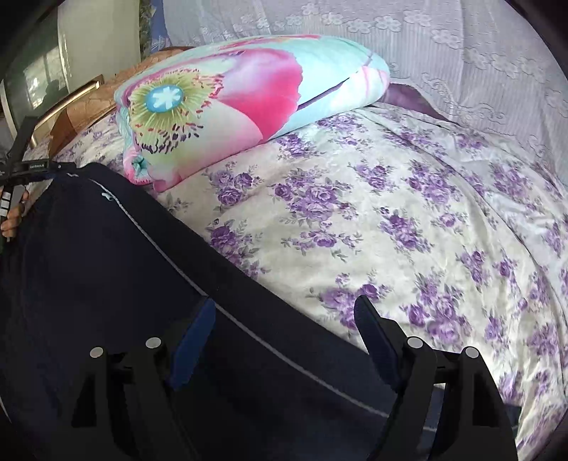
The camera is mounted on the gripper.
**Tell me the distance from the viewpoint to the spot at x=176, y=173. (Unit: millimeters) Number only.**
192

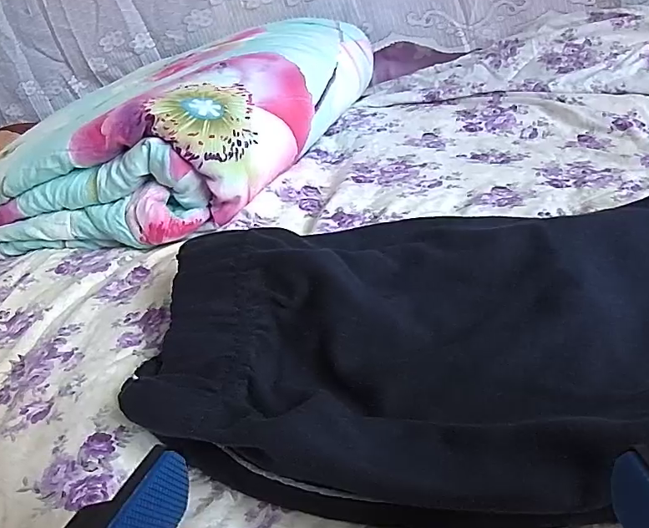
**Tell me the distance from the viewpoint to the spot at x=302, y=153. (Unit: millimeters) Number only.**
492

